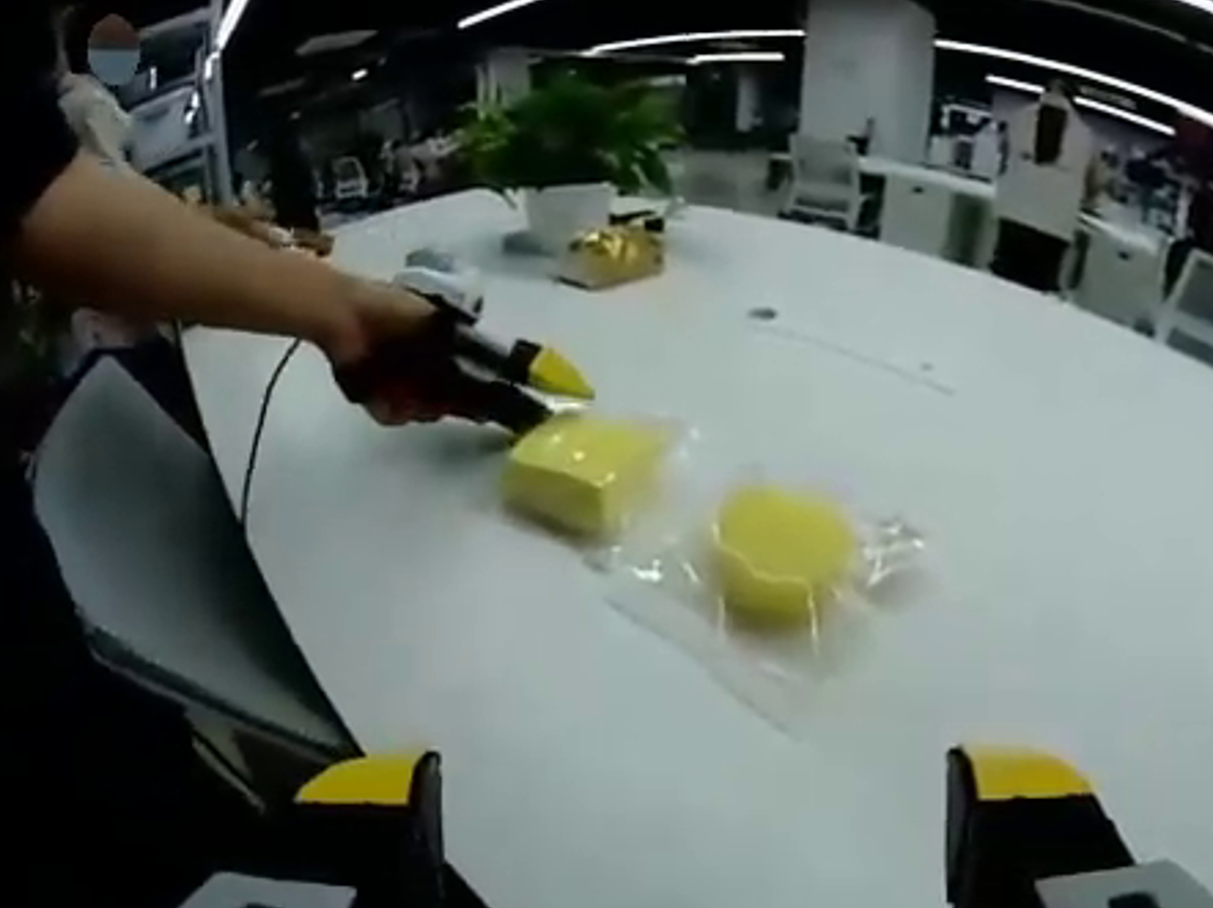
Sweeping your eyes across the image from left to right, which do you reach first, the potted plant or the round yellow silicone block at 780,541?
the potted plant
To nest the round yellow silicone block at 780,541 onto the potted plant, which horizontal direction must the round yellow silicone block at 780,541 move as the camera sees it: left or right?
left
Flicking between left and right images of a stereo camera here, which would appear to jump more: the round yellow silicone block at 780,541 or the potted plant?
the round yellow silicone block
